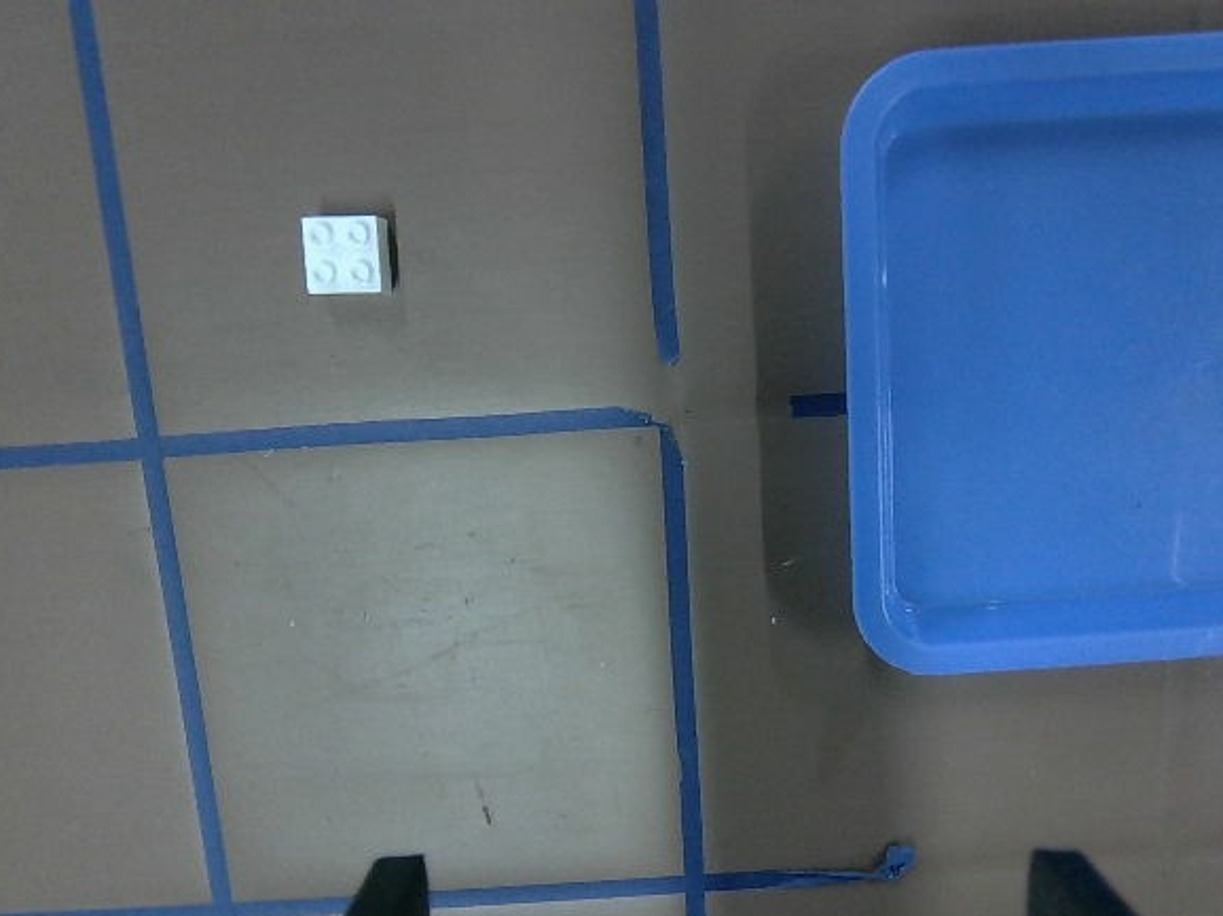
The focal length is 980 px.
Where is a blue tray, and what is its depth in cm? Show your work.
Position in the image: (1086, 223)
Endpoints: (1083, 43), (1100, 660)
Size in pixels = √((1100 − 1083)² + (660 − 43)²) = 617 px
True size ≈ 26.4 cm
Distance from the camera = focal length × true size / size in pixels = 980 × 26.4 / 617 = 41.9 cm
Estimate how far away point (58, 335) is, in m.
0.45
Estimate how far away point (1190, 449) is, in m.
0.46
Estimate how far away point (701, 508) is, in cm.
46.4
